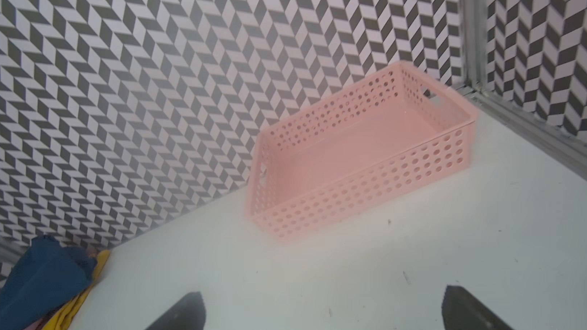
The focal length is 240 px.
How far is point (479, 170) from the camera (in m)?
0.331
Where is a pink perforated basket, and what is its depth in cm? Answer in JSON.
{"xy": [382, 137], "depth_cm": 45.4}
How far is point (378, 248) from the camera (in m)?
0.311
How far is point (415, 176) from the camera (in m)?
0.324
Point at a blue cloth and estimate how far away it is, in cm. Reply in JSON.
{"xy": [50, 274], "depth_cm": 51.5}
